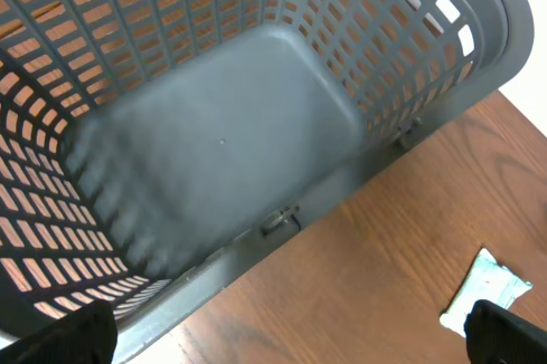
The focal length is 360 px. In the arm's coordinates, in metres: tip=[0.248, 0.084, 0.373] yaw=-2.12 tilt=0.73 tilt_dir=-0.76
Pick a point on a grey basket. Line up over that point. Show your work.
Grey basket: at (118, 200)
Going straight down, the gripper lands at: (231, 293)
Error right in the picture ~ -0.148 m
Error up in the picture ~ 0.113 m
Picture right, in the arm's axes = (cos(yaw), sin(yaw)) = (cos(-2.12), sin(-2.12)) = (-0.522, -0.853)
Picture up, in the arm's axes = (-sin(yaw), cos(yaw)) = (0.853, -0.522)
Move = error right * picture right + error up * picture up = -0.148 * (-0.522, -0.853) + 0.113 * (0.853, -0.522) = (0.174, 0.067) m
New position = tip + move = (0.248, 0.084) + (0.174, 0.067) = (0.422, 0.151) m
Distance to move = sqrt(0.174**2 + 0.067**2) = 0.186 m
Lined up before moving (within 0.02 m)? 0.186 >= 0.02, so no
